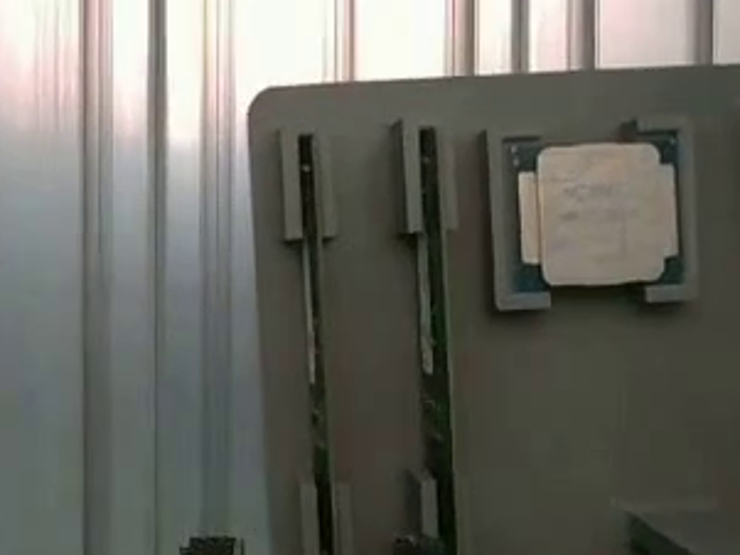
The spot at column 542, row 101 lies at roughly 319 mm from the camera.
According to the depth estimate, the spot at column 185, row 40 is 315 mm from the camera.
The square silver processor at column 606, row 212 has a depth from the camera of 309 mm.
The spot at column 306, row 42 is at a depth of 319 mm.
